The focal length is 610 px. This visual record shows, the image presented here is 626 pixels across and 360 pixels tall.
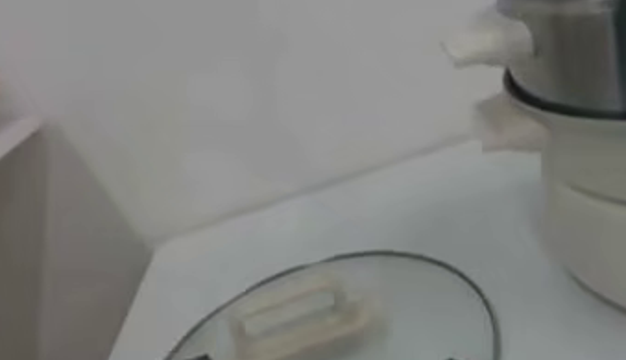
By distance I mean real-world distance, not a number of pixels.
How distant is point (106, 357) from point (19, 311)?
0.132 meters

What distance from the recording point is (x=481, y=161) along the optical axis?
2.145 ft

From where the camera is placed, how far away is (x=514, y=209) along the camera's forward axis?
0.551 m

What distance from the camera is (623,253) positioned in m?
0.363

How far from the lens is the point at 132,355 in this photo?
549 millimetres

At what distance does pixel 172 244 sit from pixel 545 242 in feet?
1.450

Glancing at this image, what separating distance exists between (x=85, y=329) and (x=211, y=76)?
39.6 centimetres

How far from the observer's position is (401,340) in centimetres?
44.0

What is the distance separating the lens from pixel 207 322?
0.546 m

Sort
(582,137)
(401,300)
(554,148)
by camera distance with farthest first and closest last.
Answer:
(401,300)
(554,148)
(582,137)

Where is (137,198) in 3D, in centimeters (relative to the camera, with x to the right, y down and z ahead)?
(-21.7, 2.3, 74.9)

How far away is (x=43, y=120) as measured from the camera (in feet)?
2.319

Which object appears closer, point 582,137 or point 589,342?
point 582,137

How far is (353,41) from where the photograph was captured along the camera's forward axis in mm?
682

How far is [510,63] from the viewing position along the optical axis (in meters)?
0.369

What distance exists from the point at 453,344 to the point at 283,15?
40.6 centimetres

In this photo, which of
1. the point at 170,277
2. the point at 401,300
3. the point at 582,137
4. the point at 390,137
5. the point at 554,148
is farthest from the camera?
the point at 390,137

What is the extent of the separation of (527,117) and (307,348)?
21.6cm

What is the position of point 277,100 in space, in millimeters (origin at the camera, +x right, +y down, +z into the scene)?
(-40, -90, 706)

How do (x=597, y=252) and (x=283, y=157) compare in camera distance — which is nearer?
(x=597, y=252)

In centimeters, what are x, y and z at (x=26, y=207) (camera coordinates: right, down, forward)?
(-35.4, 3.5, 74.5)

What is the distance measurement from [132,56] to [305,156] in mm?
226
